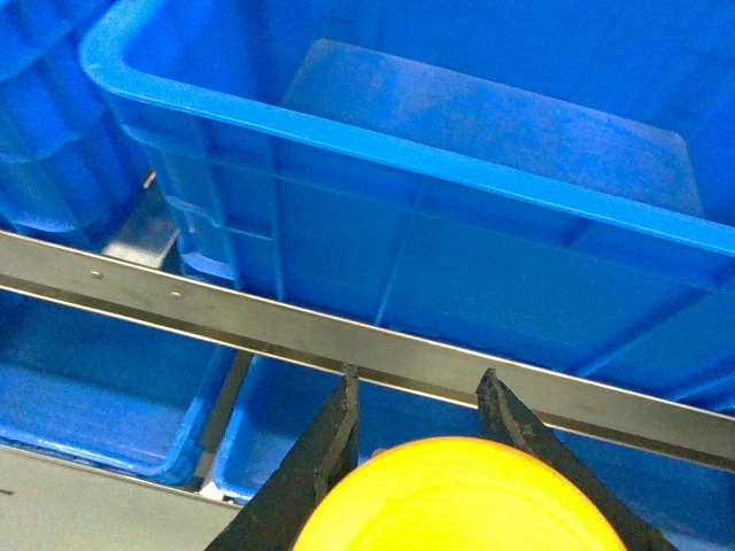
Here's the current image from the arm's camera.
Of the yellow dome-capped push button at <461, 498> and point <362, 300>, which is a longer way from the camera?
point <362, 300>
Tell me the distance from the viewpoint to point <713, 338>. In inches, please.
8.8in
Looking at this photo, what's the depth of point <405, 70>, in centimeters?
45.6cm
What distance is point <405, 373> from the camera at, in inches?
12.6in
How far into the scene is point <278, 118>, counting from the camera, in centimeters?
16.8cm
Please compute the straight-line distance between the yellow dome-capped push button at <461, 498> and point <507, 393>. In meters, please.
0.030m
